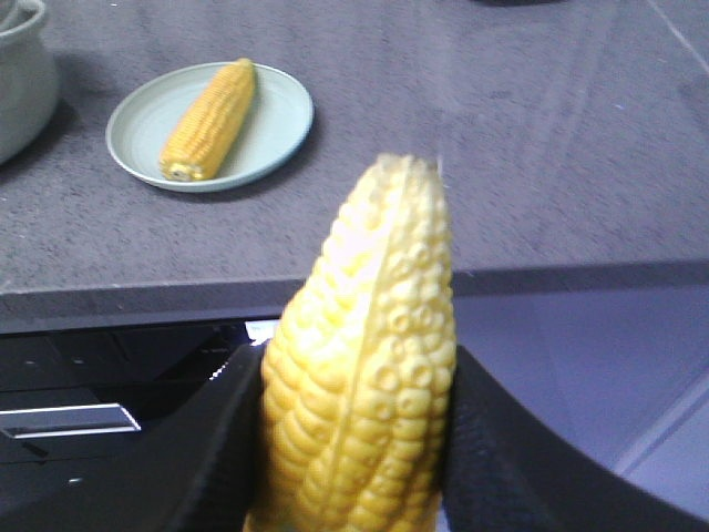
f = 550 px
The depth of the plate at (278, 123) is 0.56 m.
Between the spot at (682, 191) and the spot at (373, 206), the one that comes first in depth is the spot at (373, 206).
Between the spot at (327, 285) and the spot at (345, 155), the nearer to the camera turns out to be the spot at (327, 285).
